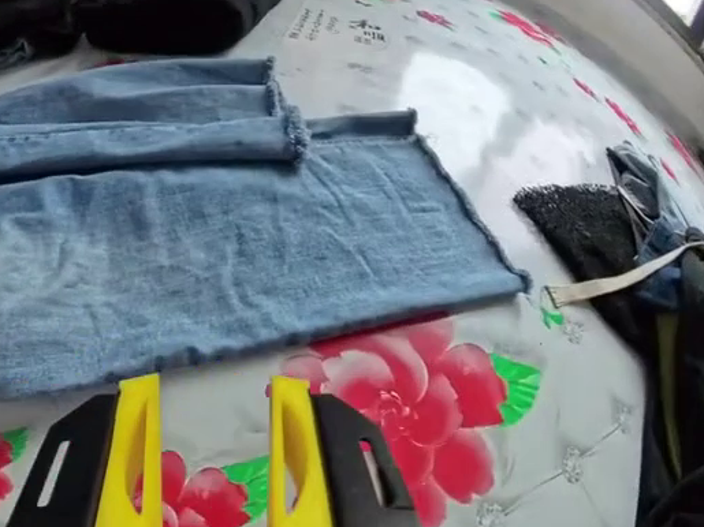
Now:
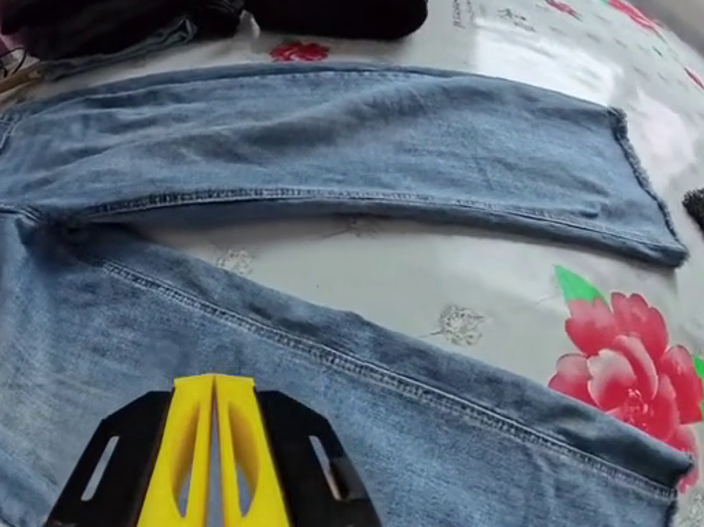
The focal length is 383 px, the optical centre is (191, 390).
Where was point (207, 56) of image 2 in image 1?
[37, 75]
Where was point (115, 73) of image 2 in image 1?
out of view
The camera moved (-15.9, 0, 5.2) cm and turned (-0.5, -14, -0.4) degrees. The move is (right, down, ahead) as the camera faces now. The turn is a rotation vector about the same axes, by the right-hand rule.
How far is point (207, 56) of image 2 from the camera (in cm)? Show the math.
Same point in image 1: (37, 75)
Lens distortion: too large to triangulate
Depth by eye ≈ 48.6 cm
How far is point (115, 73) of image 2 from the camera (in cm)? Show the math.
Same point in image 1: out of view, so can't triangulate
Depth by eye ≈ 54.5 cm
